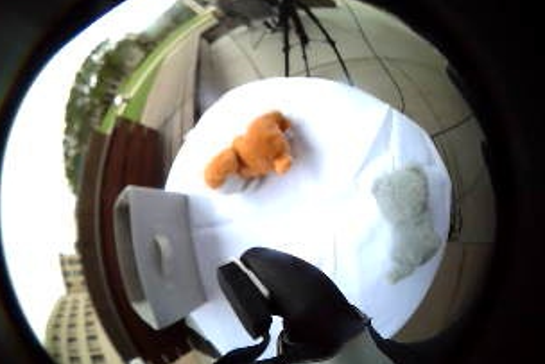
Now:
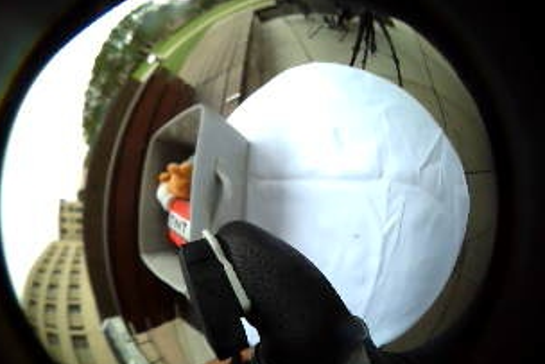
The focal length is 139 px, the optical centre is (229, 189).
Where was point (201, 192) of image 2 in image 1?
[139, 260]
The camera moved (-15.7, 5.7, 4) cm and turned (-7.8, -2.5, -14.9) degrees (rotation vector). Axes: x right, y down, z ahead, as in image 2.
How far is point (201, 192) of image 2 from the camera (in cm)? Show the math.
In image 1: (139, 260)
Lens distortion: too large to triangulate
Depth by eye: about 21.5 cm
